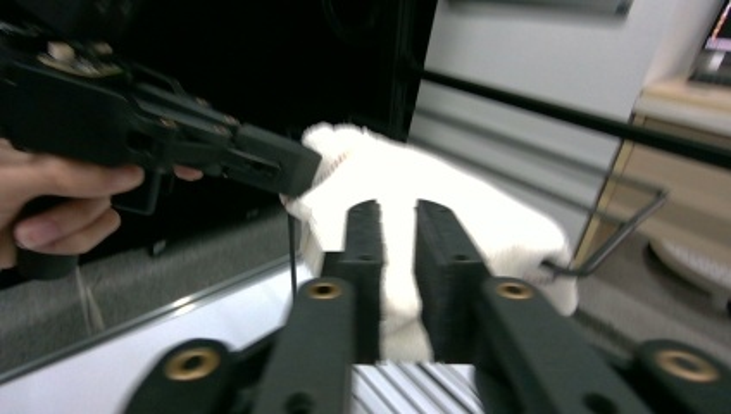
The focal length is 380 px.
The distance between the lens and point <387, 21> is 127.5 cm.
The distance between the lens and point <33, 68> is 12.9 cm.
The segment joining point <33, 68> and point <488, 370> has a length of 16.9 cm.
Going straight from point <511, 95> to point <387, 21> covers 51.8 cm.
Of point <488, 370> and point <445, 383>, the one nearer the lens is point <488, 370>.
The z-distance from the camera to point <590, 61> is 111.1 cm.
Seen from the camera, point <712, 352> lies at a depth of 119.1 cm.
